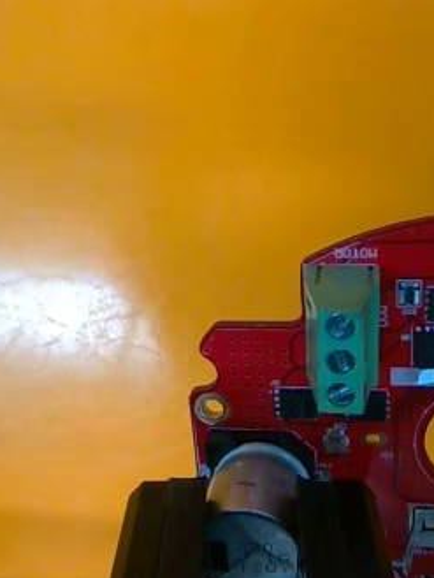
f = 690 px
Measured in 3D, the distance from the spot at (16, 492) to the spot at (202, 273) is 5 inches.
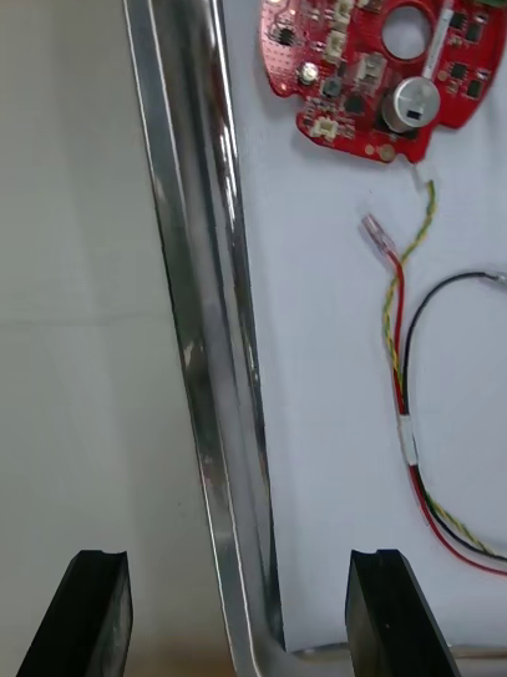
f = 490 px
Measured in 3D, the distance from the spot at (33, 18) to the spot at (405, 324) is 8 inches.
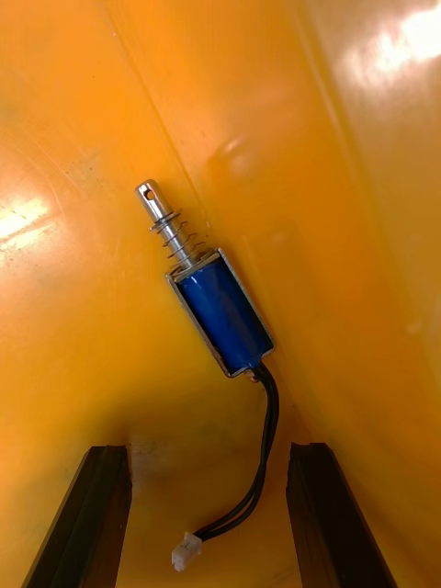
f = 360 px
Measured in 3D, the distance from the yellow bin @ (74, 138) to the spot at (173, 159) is 1 inch.
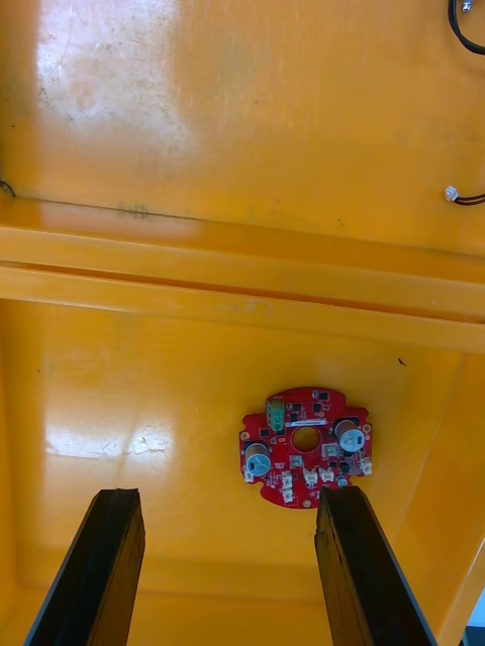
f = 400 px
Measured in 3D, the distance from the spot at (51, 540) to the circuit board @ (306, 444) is 8 inches.
